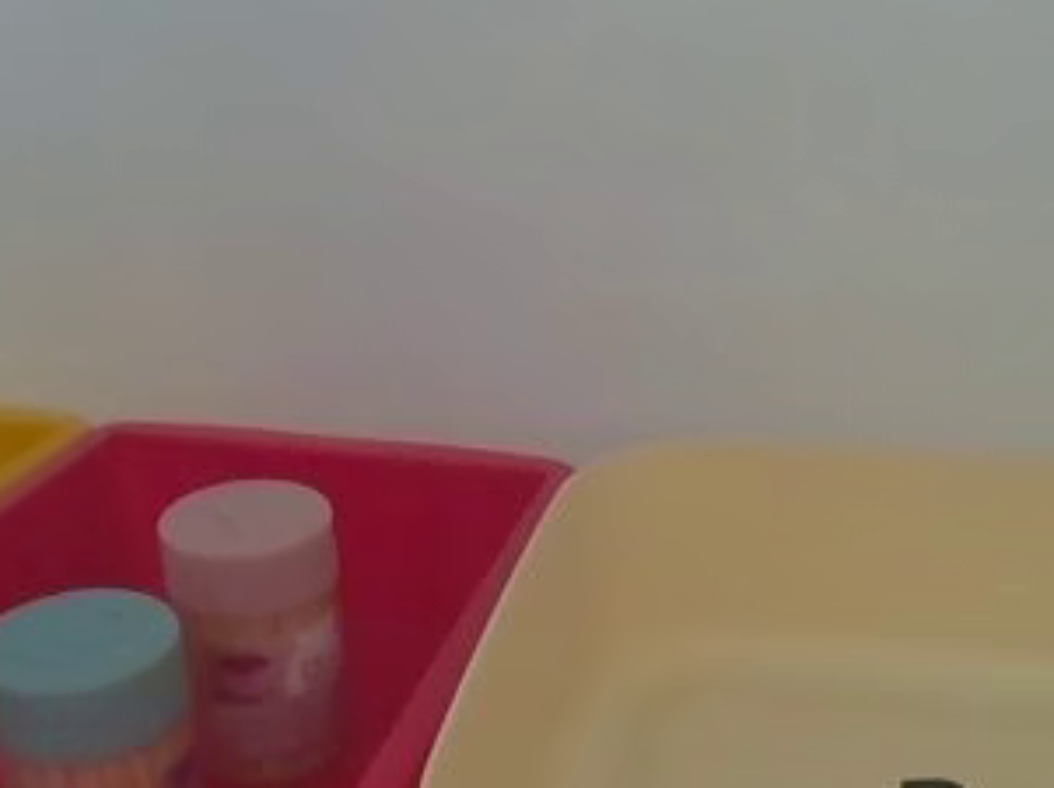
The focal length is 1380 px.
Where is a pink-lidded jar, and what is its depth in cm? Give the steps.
Pixel: (250, 558)
Endpoints: (238, 481), (287, 778)
Apparent size = √((287 − 238)² + (778 − 481)²) = 301 px
Actual size ≈ 8.9 cm
Depth = focal length × actual size ÷ apparent size = 1380 × 8.9 ÷ 301 = 40.8 cm
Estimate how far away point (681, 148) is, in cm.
48.5
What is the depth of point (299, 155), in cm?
53.0
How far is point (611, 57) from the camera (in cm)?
47.7
